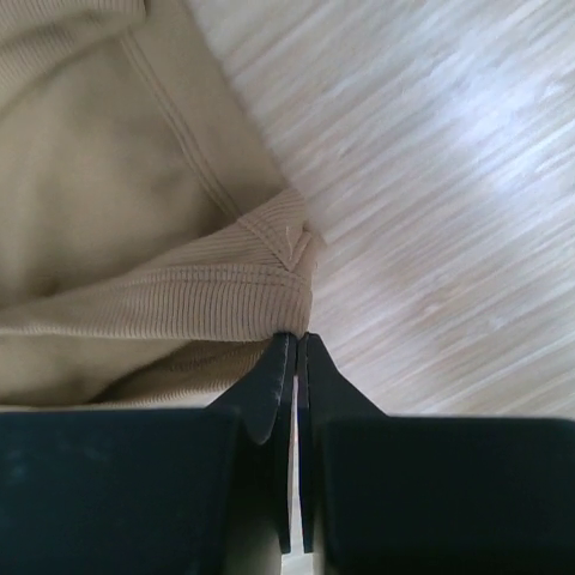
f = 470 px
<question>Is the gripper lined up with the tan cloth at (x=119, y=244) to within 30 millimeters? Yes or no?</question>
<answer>No.</answer>
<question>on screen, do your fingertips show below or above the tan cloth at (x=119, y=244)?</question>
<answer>Below.</answer>
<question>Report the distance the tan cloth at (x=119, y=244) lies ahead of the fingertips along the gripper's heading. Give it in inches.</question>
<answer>1.7 inches.</answer>
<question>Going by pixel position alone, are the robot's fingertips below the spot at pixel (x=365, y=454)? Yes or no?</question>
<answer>No.</answer>
